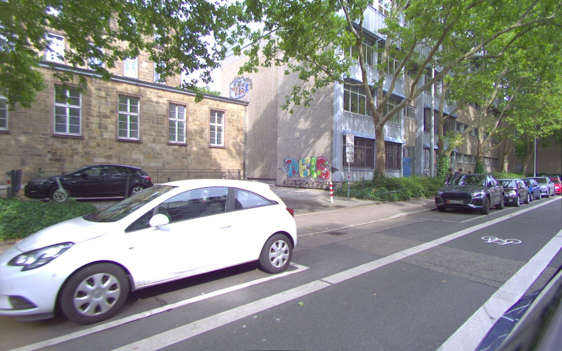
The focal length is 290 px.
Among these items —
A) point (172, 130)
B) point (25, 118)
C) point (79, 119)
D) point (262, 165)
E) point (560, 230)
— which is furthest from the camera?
point (262, 165)

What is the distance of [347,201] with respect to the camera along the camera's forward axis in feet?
44.7

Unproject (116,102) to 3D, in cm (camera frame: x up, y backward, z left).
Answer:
(468, -2041, 1129)

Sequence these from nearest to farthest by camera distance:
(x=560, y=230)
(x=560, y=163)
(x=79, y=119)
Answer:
1. (x=560, y=230)
2. (x=79, y=119)
3. (x=560, y=163)

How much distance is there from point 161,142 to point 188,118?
3.04 meters

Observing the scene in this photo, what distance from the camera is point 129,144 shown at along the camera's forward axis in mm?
21026

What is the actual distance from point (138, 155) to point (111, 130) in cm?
241

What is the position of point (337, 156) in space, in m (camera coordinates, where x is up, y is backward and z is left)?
(1.00, -19.76, -4.09)

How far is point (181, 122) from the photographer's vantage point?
2381 cm

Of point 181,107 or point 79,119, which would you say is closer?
point 79,119

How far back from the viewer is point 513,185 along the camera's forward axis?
15.4 m

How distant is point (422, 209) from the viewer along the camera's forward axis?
12.4 m

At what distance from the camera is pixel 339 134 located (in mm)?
19646

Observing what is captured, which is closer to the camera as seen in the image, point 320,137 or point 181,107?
point 320,137

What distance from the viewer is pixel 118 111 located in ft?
67.9

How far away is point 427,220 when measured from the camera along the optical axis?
9703 millimetres

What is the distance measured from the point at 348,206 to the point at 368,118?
37.2ft

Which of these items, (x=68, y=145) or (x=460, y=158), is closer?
(x=68, y=145)

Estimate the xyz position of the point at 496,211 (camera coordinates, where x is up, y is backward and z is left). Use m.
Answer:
(-1.58, -11.96, -9.04)

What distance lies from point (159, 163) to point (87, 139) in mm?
4895

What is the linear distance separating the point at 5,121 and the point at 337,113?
66.3ft

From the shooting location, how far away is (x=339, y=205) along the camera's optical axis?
12717 mm

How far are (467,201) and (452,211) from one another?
809 mm
